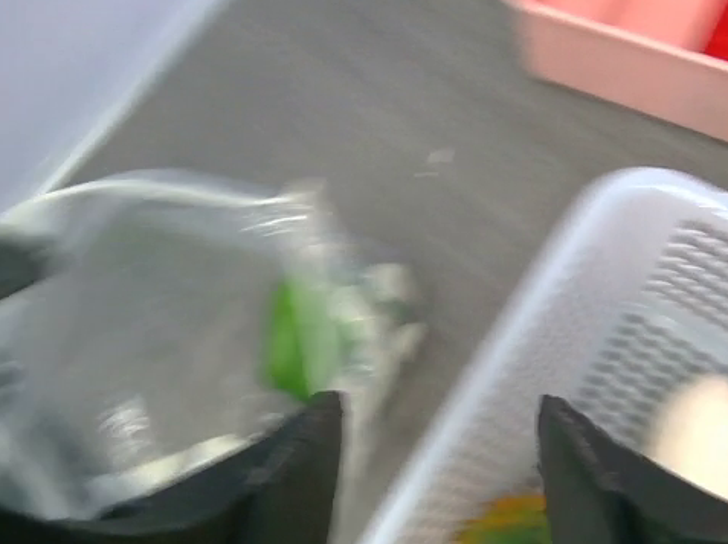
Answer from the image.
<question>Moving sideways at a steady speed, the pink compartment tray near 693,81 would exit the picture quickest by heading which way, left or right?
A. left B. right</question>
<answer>B. right</answer>
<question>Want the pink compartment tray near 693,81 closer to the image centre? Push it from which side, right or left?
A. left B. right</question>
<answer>B. right</answer>
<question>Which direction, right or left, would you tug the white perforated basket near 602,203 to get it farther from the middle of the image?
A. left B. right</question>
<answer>B. right</answer>
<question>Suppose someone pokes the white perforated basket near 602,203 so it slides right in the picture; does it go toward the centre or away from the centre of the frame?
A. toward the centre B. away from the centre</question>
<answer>B. away from the centre</answer>
